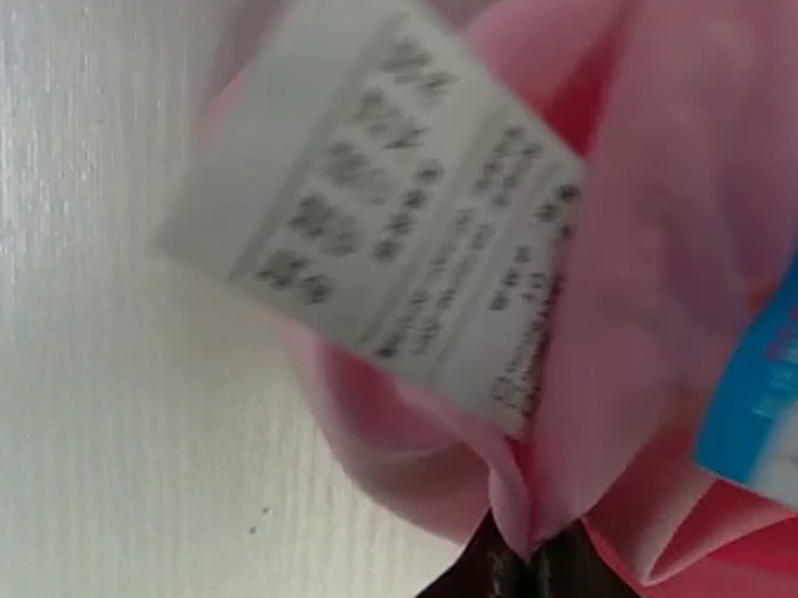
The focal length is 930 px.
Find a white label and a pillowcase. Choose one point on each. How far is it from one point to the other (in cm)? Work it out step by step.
White label: pixel (376, 178), depth: about 11.6 cm
Pillowcase: pixel (759, 102), depth: about 14.4 cm
Difference in the image plane: about 5.8 cm
Depth difference = 14.4 - 11.6 = 2.8 cm
Total distance = sqrt(difference in the image plane^2 + depth difference^2) = sqrt(5.8^2 + 2.8^2) = 6.4 cm
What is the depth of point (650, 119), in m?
0.137
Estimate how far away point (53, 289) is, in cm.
15.8
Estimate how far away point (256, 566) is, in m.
0.192
